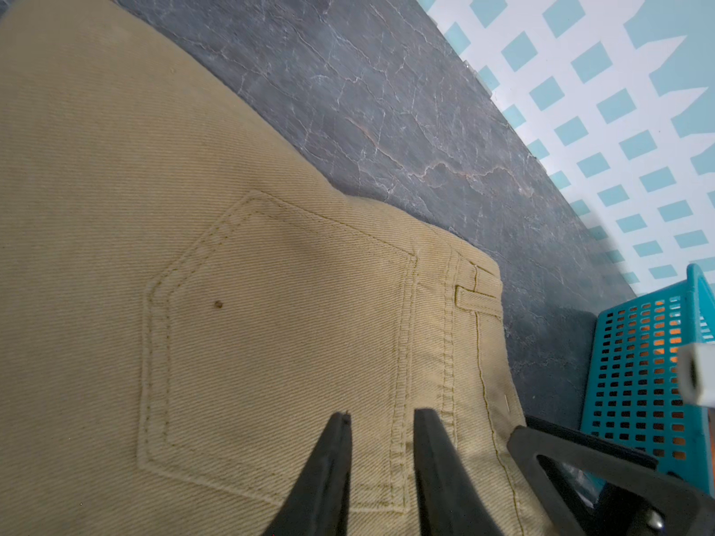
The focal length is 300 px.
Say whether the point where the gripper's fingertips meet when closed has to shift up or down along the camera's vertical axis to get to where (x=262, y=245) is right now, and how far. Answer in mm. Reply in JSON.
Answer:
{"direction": "up", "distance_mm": 59}

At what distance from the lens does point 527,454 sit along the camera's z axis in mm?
178

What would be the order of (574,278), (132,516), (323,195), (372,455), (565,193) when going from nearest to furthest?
1. (132,516)
2. (372,455)
3. (323,195)
4. (574,278)
5. (565,193)

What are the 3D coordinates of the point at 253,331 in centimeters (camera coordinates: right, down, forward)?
(-5.0, 2.9, 15.1)

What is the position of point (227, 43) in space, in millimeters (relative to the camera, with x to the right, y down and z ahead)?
(-84, -137, 199)

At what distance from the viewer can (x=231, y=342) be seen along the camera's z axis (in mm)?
145

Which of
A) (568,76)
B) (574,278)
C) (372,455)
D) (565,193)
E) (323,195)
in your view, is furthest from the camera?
(565,193)

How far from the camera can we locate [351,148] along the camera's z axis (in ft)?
0.760

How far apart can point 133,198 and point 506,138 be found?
1.257ft

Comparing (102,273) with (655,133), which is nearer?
(102,273)

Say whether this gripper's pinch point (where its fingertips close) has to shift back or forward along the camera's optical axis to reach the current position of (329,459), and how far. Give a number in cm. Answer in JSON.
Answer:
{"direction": "back", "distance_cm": 2.3}

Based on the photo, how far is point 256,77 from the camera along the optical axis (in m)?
0.204

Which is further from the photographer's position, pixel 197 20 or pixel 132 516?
pixel 197 20

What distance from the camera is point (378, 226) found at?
197mm

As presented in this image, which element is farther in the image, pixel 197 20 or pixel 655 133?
pixel 655 133

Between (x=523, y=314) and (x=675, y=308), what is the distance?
167 millimetres

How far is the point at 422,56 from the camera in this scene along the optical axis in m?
0.305

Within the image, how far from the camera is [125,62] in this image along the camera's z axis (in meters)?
0.145

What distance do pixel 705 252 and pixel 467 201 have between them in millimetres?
436

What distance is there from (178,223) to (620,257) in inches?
25.25

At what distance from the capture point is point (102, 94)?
0.450 feet

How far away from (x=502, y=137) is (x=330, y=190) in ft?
0.925

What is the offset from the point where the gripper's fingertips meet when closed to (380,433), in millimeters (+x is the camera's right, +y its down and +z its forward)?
(6, 36, 69)

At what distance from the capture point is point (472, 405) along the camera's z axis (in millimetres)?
197

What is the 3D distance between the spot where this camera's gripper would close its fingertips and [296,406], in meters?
0.068

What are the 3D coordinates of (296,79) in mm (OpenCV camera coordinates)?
(-44, -130, 220)

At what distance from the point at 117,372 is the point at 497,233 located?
0.311m
